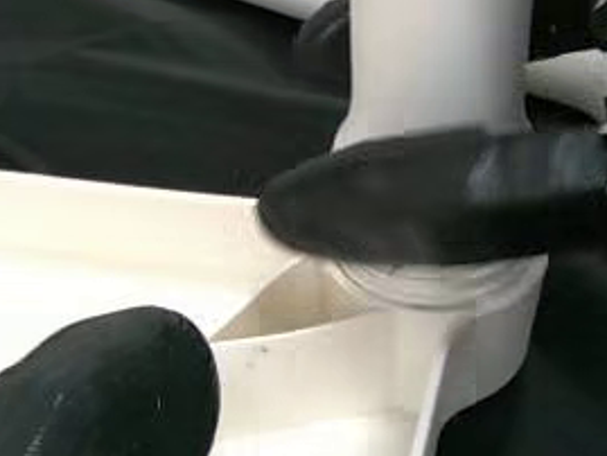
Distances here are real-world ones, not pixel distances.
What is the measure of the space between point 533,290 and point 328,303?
4.7 centimetres

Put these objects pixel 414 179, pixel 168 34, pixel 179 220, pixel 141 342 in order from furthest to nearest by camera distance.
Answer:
pixel 168 34 > pixel 179 220 > pixel 414 179 > pixel 141 342

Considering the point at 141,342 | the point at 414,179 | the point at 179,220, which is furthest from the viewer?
the point at 179,220

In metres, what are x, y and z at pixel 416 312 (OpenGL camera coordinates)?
(0.023, -0.018, -0.189)

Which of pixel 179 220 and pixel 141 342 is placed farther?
pixel 179 220

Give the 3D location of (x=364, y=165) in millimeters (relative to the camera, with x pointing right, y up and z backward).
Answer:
(11, 11, -171)

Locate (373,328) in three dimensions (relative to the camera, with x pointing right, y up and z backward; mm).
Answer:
(15, -21, -191)

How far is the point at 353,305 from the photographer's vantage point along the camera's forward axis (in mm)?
199

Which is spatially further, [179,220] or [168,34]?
[168,34]

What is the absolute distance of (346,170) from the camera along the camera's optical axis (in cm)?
17.3

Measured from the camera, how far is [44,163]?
0.988 ft

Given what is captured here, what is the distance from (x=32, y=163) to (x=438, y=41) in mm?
171

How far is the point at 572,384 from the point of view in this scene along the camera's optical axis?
0.731 feet

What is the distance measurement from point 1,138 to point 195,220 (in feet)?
0.371

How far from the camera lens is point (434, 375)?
19.0 centimetres

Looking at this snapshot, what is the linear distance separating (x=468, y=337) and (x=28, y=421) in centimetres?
13.5

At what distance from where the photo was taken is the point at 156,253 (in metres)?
0.235

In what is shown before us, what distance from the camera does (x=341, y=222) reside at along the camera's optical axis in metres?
0.174

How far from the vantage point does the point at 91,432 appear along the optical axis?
0.074 metres

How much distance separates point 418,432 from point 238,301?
0.064 m

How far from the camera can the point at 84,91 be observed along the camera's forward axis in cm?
33.0
